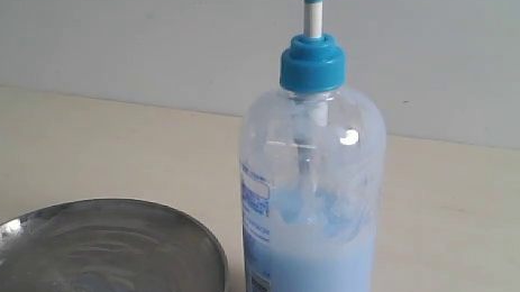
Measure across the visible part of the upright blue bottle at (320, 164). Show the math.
True span ≈ 8.4 cm
Opposite edges: (240, 168), (384, 161)
Span in pixels = √((384 − 240)² + (168 − 161)²) = 144 px
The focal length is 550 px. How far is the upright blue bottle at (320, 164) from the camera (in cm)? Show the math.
Distance = focal length × true span ÷ span in pixels = 550 × 8.4 ÷ 144 = 32.1 cm
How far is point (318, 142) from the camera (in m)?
0.304
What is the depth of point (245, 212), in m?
0.353
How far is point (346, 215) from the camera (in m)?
0.322
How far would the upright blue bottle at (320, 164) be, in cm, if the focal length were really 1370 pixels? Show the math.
Distance = focal length × true span ÷ span in pixels = 1370 × 8.4 ÷ 144 = 79.9 cm
